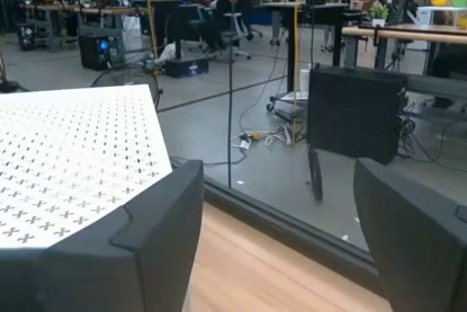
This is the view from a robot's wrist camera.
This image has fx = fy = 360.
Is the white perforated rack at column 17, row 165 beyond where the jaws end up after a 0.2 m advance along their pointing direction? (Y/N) N
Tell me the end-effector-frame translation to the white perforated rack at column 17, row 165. Left by 6.7 in; down by 2.6 in; forward by 4.9 in
